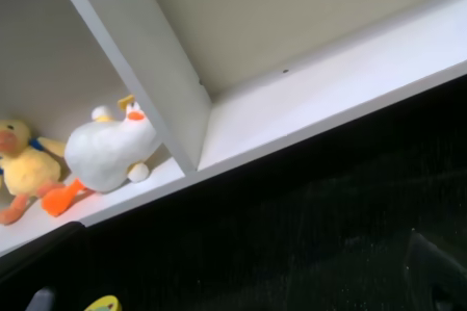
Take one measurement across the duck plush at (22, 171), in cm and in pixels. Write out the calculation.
Real size ≈ 12.7 cm
Opposite edges: (21, 215), (24, 122)
Apparent size = √((24 - 21)² + (215 - 122)²) = 93 px
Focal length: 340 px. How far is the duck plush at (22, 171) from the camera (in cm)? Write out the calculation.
Depth = focal length × real size / apparent size = 340 × 12.7 / 93 = 46.4 cm
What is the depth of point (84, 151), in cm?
35.8
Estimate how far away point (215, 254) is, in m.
0.360
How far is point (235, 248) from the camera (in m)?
0.356
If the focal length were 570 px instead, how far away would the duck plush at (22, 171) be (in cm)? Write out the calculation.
Depth = focal length × real size / apparent size = 570 × 12.7 / 93 = 77.8 cm
